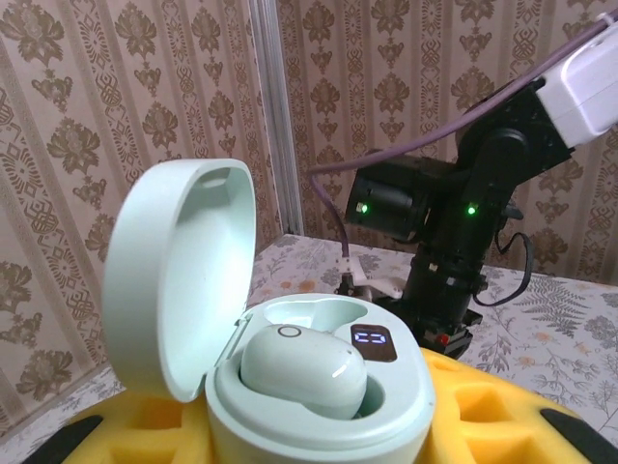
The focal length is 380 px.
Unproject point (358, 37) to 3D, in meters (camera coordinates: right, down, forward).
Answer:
(0.085, -0.357, 0.683)

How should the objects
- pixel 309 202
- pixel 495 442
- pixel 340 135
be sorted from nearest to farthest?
1. pixel 495 442
2. pixel 340 135
3. pixel 309 202

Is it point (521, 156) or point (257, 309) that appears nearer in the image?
point (257, 309)

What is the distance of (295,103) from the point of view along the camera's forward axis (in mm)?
806

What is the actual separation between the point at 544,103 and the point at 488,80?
1.361 feet

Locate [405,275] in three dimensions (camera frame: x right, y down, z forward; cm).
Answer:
(16.5, 7.5, 66.7)

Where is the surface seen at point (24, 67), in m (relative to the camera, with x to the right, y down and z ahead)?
(-0.339, -0.195, 0.439)

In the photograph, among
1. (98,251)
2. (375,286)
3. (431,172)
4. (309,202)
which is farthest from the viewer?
(309,202)

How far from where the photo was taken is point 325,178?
84.4cm

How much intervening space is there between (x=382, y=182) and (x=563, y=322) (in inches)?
15.15

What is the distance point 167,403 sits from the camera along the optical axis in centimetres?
6.7

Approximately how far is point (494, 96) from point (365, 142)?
0.51 meters

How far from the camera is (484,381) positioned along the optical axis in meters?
0.07

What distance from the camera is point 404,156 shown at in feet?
1.08

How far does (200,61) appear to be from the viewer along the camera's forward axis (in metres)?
0.65

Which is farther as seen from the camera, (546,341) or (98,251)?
(98,251)

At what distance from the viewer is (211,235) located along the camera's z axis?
0.281 ft

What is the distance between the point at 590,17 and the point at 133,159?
68.6 centimetres

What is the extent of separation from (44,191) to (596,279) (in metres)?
0.86

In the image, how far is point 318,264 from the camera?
734 millimetres

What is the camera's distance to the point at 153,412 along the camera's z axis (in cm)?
6.7

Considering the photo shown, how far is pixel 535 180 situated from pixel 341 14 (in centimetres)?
45.1
